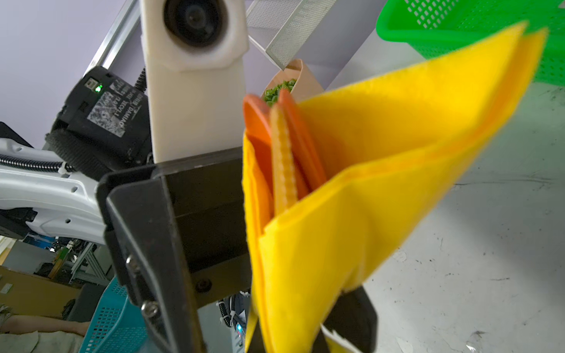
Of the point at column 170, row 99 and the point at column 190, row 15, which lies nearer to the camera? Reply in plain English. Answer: The point at column 190, row 15 is nearer.
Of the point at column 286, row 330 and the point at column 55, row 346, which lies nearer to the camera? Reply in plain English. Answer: The point at column 286, row 330 is nearer.
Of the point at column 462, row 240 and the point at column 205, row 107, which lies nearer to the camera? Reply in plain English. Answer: The point at column 205, row 107 is nearer.
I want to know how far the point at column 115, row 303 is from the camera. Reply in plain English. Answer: Somewhere near 868 millimetres.
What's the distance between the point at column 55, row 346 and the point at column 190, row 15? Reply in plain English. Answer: 1687 millimetres or so.
